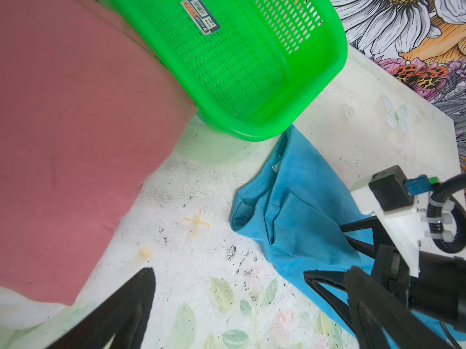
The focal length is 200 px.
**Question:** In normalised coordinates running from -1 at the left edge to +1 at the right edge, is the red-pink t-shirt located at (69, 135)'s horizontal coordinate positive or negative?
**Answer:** negative

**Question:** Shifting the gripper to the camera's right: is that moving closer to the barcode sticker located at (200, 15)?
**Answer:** no

